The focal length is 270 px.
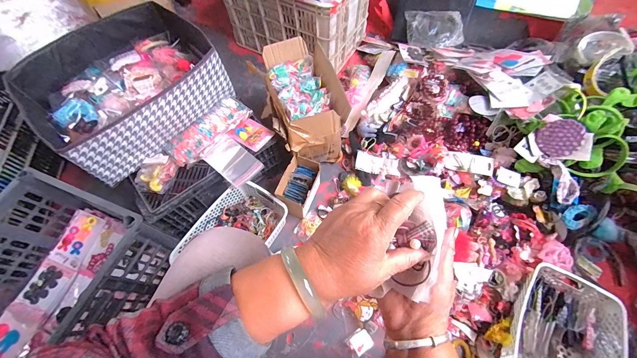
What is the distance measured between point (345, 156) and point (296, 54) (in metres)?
0.365

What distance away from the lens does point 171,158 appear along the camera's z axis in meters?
0.698

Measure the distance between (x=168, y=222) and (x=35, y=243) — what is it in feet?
1.215

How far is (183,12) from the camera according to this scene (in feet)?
4.338

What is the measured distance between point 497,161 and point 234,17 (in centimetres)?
109.3

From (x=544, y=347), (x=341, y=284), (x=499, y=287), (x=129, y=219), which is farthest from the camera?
(x=499, y=287)

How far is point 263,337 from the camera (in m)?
0.241

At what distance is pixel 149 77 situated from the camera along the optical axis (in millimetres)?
708

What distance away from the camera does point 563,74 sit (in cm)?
83.0

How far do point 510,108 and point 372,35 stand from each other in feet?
2.165

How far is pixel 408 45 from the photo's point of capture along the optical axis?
41.38 inches

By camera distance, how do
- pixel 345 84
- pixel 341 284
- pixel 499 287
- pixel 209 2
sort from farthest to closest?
pixel 209 2
pixel 345 84
pixel 499 287
pixel 341 284

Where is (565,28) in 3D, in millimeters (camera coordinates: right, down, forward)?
(867, -531, 961)

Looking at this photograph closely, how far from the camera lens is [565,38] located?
0.969 meters

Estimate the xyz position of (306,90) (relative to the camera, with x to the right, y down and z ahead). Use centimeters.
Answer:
(-3.4, -26.4, 81.7)

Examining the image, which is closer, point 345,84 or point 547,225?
point 547,225

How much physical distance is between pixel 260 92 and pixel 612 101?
111.4 cm

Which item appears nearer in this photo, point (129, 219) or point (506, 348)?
point (129, 219)

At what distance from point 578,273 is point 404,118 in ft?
2.183

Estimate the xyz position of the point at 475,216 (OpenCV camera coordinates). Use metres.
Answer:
(0.450, 0.108, 0.782)

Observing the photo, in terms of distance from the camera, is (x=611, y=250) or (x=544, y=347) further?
(x=611, y=250)

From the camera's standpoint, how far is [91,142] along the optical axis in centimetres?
56.7

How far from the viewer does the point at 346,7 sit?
93.4 cm
